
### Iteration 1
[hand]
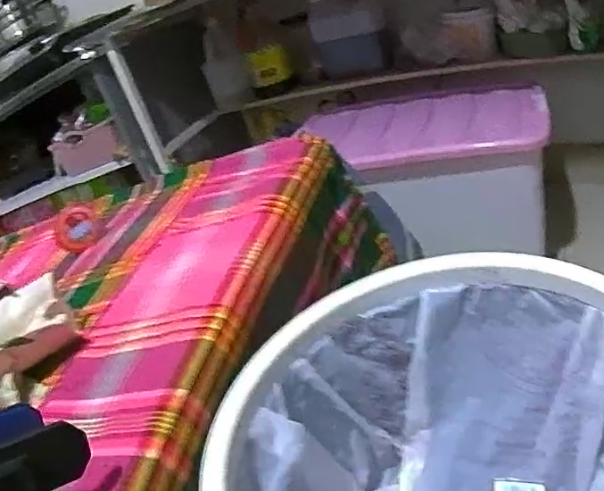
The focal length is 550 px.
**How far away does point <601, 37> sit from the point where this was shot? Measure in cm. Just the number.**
103.5

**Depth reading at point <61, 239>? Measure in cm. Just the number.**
49.1

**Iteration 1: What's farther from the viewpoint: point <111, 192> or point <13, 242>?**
point <111, 192>

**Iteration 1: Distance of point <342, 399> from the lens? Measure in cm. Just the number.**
32.4


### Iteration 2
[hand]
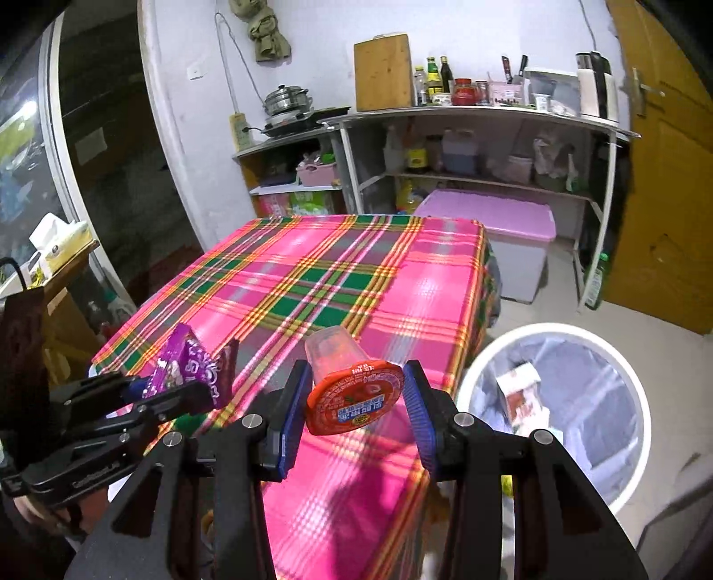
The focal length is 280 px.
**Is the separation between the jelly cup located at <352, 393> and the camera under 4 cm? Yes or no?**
No.

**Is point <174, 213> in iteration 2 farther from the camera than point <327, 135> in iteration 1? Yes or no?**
Yes.

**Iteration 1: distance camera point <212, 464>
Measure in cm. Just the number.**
24.1

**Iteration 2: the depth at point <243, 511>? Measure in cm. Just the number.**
4.2

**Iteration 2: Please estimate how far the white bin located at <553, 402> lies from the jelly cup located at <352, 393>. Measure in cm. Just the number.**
34.7

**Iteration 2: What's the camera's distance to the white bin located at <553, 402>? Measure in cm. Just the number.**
28.7

